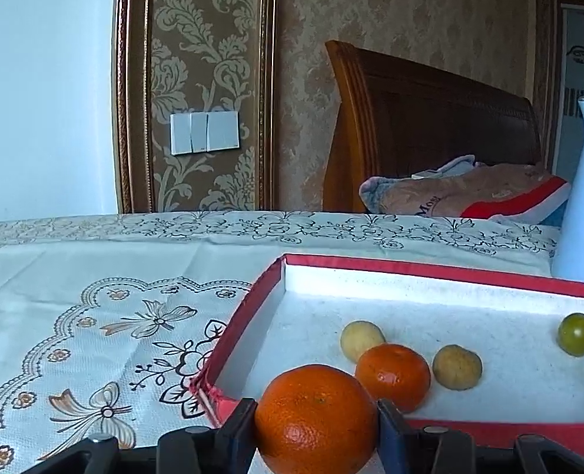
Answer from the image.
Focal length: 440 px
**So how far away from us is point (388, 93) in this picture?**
approximately 52.5 inches

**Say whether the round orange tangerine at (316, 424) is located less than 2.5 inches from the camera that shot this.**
no

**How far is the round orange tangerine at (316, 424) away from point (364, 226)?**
approximately 19.3 inches

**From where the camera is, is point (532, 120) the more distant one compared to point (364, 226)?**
yes

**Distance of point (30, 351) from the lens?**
approximately 11.3 inches

